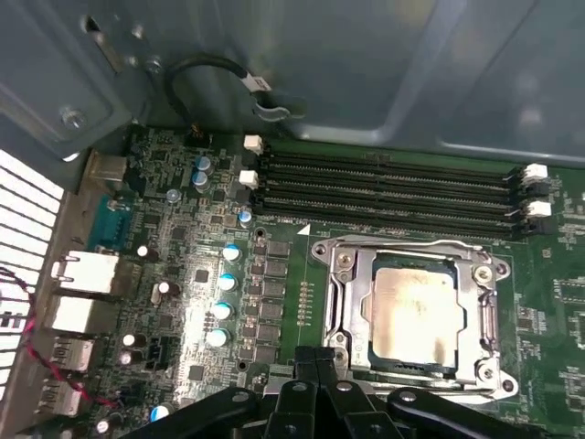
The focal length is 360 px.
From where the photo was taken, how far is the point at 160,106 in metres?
0.188

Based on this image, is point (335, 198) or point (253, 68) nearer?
point (253, 68)

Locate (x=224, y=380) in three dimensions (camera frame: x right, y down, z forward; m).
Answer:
(-0.031, 0.074, 0.171)

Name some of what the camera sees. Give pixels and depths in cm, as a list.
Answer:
- seated cpu (413, 311): 17.3 cm
- cpu cover (478, 302): 17.6 cm

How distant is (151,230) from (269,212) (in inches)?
2.49

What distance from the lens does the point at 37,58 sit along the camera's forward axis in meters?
0.111

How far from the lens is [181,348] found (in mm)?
175

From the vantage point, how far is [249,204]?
0.183m

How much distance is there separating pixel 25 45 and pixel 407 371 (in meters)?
0.192

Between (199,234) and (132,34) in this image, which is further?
(199,234)

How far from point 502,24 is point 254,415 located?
0.493ft

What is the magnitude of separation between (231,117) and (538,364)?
199mm

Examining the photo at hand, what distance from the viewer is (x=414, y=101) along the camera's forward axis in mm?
168

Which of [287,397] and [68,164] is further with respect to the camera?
[68,164]

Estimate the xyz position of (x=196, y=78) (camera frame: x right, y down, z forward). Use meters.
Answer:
(-0.043, -0.067, 0.166)

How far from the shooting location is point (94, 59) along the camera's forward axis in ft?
0.419

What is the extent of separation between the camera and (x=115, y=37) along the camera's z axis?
13.3 cm

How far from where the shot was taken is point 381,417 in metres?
0.092
